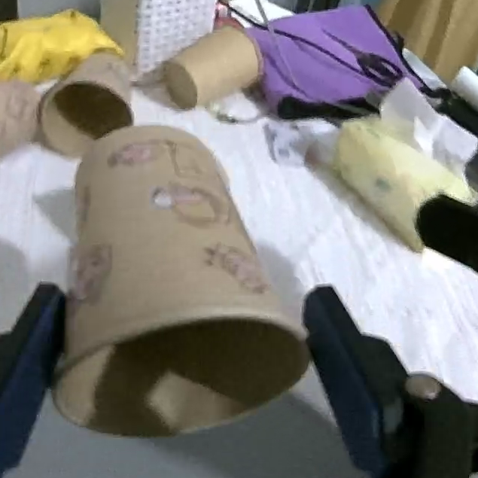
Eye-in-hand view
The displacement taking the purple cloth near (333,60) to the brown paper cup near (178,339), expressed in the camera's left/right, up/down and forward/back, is 0.168 m left, 0.182 m down and 0.328 m back.
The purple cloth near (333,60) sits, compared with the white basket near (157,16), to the right in the photo.
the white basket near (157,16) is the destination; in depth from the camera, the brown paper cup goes farther
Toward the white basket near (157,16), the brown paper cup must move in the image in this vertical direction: up.
